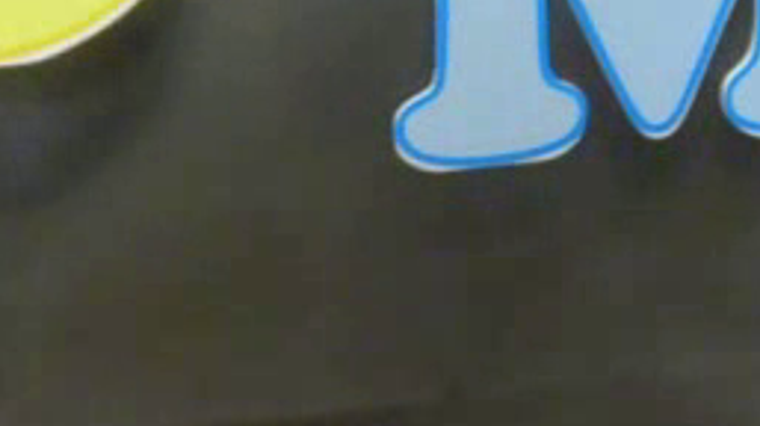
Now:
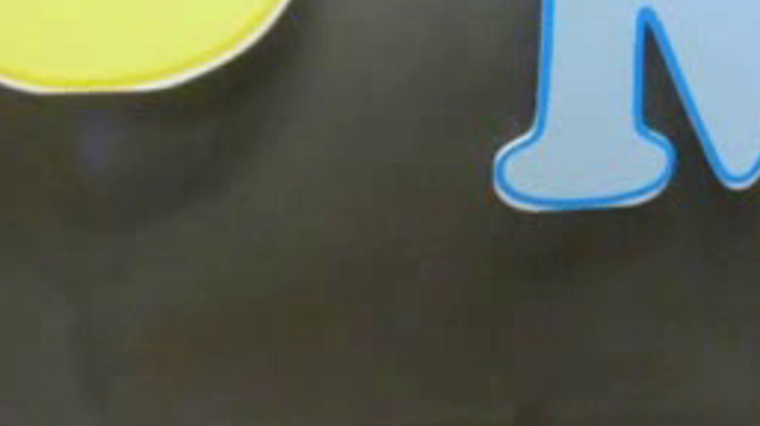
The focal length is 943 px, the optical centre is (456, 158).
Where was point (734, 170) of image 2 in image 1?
[653, 118]
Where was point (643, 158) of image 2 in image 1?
[553, 109]
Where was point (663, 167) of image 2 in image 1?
[576, 118]
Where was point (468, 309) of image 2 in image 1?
[379, 280]
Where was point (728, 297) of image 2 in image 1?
[656, 254]
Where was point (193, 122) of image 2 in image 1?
[82, 99]
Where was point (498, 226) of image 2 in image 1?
[404, 190]
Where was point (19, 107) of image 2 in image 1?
out of view
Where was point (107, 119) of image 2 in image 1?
out of view
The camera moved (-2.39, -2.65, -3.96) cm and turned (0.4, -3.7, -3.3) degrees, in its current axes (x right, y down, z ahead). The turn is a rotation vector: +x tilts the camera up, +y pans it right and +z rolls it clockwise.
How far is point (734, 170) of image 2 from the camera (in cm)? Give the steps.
Same point in image 1: (653, 118)
Lens distortion: too large to triangulate
Depth ≈ 62.9 cm
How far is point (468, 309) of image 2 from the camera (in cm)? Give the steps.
Same point in image 1: (379, 280)
Lens distortion: too large to triangulate
Depth ≈ 64.4 cm
